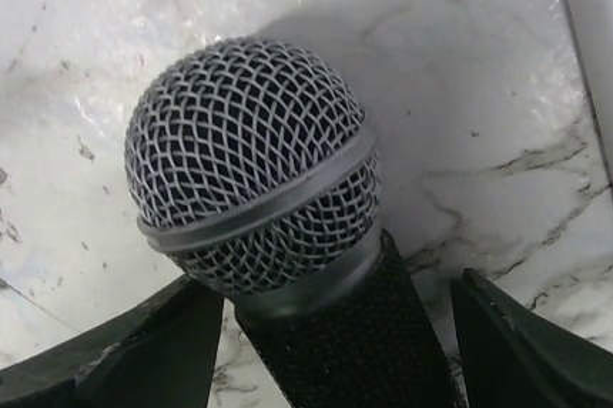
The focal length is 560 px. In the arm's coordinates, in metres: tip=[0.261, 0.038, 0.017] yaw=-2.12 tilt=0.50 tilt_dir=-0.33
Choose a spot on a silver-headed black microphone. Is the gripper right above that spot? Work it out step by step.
Silver-headed black microphone: pixel (254, 159)
Where the gripper would land: (336, 282)
Error right in the image ≈ -0.006 m
Error up in the image ≈ 0.046 m
Image right, in the arm's axes = (cos(yaw), sin(yaw)) = (cos(-2.12), sin(-2.12)) = (-0.522, -0.853)
Image up, in the arm's axes = (-sin(yaw), cos(yaw)) = (0.853, -0.522)
Move = error right × image right + error up × image up = -0.006 × (-0.522, -0.853) + 0.046 × (0.853, -0.522) = (0.042, -0.019) m
New position = tip + move = (0.261, 0.038) + (0.042, -0.019) = (0.303, 0.019) m
Distance to move = √(0.042² + (-0.019)²) = 0.046 m
Lined up (within 0.02 m)? 0.046 ≥ 0.02, so no
